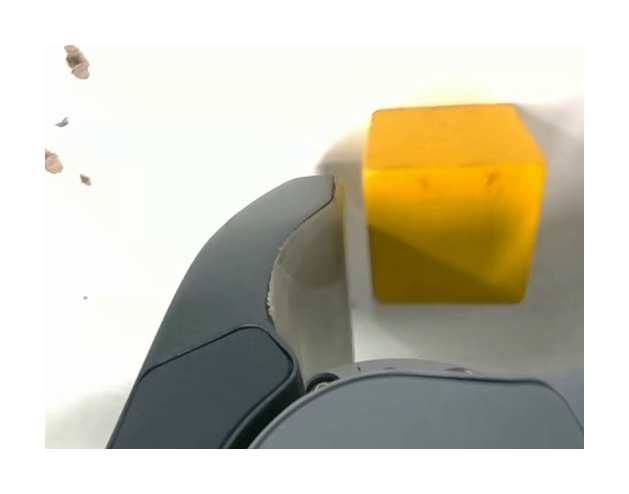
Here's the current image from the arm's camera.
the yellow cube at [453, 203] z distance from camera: 10 centimeters
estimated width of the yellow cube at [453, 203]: 4 centimeters
